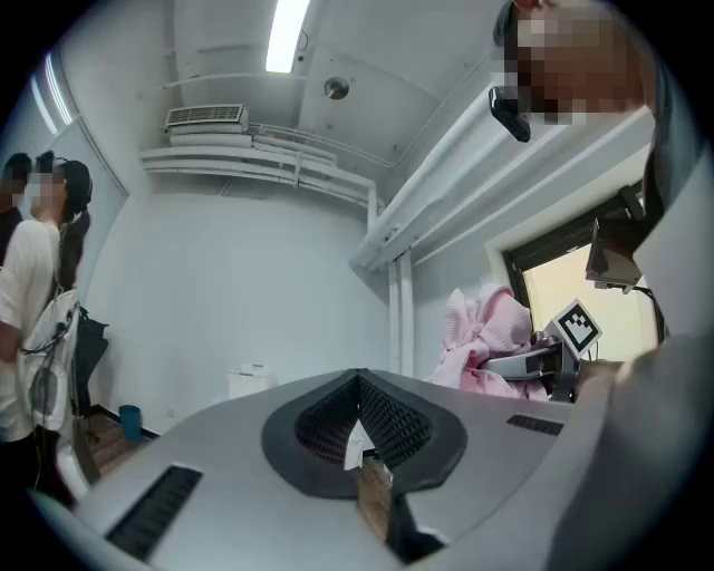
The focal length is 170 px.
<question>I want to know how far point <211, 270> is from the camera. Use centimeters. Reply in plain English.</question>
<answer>Close to 61.4 cm.</answer>
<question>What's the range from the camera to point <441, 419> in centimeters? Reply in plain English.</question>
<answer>Looks like 4.7 cm.</answer>
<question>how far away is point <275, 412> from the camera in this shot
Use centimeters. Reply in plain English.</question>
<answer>It's 5.4 cm away.</answer>
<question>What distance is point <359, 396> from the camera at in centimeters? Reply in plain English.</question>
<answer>About 9.5 cm.</answer>
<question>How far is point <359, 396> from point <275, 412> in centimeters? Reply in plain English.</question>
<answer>That's roughly 5.7 cm.</answer>
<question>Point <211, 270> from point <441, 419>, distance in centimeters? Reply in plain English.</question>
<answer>That's roughly 90.1 cm.</answer>
